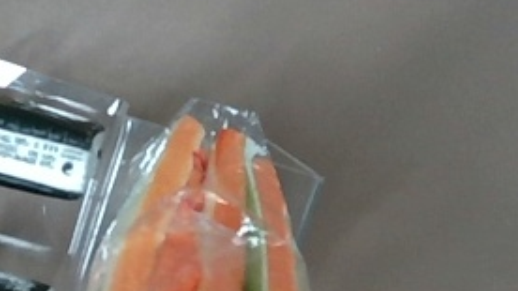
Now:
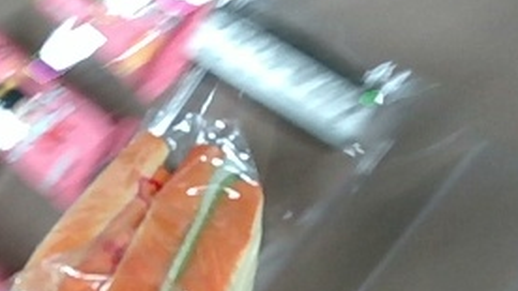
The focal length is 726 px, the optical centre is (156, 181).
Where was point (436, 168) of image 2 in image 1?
hidden
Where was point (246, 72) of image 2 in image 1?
out of view
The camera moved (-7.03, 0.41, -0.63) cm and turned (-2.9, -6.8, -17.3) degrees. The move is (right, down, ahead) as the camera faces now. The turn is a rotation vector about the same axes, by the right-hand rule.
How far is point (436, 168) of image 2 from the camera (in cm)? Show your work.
In image 1: hidden, so can't triangulate
Depth by eye ~ 41.4 cm
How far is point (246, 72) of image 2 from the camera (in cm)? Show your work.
In image 1: out of view, so can't triangulate
Depth by eye ~ 28.4 cm
